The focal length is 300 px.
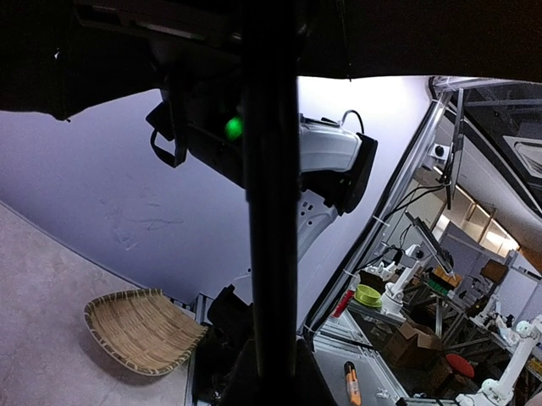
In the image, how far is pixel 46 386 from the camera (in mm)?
237

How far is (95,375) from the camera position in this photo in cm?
30.5

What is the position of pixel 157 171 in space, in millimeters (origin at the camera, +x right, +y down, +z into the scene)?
(-241, -68, 596)

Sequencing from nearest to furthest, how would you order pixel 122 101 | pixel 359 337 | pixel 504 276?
pixel 122 101
pixel 359 337
pixel 504 276

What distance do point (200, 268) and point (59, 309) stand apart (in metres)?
0.344

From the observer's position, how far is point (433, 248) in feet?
1.951

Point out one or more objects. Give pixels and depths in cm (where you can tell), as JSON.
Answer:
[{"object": "woven bamboo tray", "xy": [140, 331], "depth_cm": 43.5}, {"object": "thin black shaft", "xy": [269, 212]}]

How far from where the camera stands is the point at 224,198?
2.086 feet

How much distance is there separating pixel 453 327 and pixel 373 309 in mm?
2675

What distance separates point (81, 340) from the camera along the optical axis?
344 millimetres

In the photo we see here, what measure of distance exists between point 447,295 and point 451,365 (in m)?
1.423

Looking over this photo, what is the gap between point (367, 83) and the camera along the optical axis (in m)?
0.617

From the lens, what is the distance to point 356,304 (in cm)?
110.0

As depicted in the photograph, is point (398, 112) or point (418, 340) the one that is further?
point (418, 340)

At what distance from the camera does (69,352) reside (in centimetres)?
31.1

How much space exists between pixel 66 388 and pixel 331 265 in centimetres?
60.4

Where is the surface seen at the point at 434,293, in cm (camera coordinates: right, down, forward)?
(219.3, 121.0, 351.7)

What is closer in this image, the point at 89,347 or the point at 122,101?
the point at 89,347
